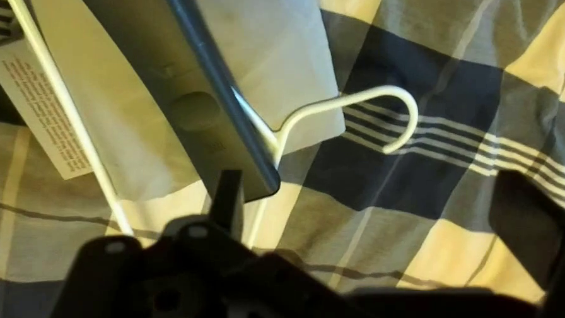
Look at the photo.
depth at the spot at x=205, y=137 ... 304 millimetres
nearer to lens (the spot at x=380, y=214 / the spot at x=34, y=44) ... the spot at x=34, y=44
printed pale card visible ... yes
